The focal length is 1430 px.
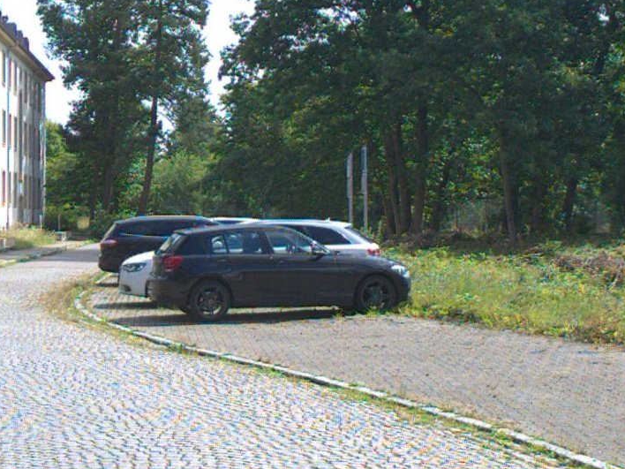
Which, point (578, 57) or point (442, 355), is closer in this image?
point (442, 355)

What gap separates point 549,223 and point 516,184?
2772 mm

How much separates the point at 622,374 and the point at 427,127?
5458 centimetres

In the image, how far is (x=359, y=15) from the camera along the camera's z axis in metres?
69.1

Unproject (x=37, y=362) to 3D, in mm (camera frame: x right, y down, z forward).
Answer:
(-2924, 1306, 15023)

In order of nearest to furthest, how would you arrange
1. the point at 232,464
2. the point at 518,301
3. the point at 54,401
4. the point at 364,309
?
the point at 232,464, the point at 54,401, the point at 518,301, the point at 364,309

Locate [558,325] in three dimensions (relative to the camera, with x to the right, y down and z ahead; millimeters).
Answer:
(3319, 1174, 20009)

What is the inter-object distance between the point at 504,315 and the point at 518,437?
33.6 feet

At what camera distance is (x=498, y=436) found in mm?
11098

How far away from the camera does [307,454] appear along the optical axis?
371 inches

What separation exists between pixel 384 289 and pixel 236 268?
96.7 inches

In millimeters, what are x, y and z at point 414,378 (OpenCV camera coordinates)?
(1024, 1402, 14800)

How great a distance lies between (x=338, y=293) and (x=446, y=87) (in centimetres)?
3722

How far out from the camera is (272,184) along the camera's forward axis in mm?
71194

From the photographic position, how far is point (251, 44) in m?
73.4

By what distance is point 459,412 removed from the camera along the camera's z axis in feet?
40.6

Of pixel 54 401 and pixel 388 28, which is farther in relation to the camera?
pixel 388 28

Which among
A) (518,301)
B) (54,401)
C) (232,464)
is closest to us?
(232,464)

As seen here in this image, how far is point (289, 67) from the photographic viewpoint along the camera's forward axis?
6742cm

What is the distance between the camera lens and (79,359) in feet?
50.7

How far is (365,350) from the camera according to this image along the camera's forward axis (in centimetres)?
1765

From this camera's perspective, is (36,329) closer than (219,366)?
No

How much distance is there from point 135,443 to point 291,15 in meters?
56.9
